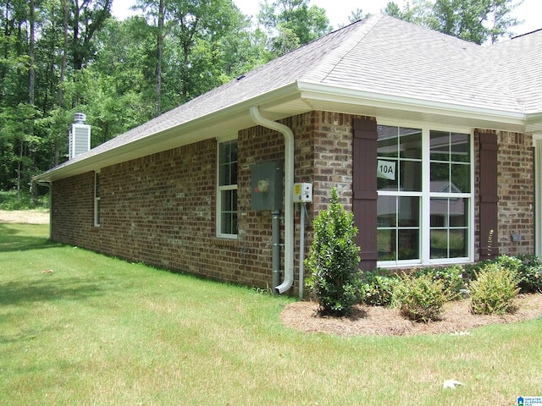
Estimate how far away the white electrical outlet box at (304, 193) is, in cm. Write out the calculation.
Opposite edges: (303, 182), (303, 202)
True span ≈ 25.3 cm
Span in pixels = 202 − 182 = 20 px
Focal length ≈ 500 px
Depth = focal length × true span / span in pixels = 500 × 25.3 / 20 = 632.5 cm
